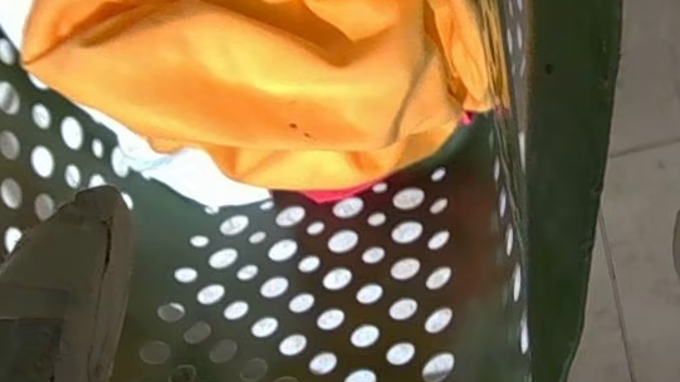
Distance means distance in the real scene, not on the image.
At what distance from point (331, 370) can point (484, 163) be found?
156 millimetres

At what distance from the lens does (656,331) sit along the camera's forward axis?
56.9 cm

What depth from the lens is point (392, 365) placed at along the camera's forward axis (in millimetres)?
384

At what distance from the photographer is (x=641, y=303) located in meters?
0.558

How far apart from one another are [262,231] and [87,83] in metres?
0.206

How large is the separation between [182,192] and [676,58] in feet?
1.010

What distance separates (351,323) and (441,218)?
0.272 feet

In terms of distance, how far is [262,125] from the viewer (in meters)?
0.319

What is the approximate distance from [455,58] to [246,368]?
18.5 centimetres

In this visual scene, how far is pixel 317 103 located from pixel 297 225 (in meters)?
0.181

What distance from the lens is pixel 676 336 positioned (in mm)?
566

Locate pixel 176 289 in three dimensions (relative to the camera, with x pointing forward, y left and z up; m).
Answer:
(0.463, 0.094, -0.057)

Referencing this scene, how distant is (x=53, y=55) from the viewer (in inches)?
12.08

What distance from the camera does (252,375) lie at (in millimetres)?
405

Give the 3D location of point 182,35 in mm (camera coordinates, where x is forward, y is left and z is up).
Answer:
(304, 58, 57)

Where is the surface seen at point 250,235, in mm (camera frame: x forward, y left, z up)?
(493, 55, -28)

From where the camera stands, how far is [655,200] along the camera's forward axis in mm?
517

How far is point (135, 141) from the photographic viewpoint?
48.8 centimetres
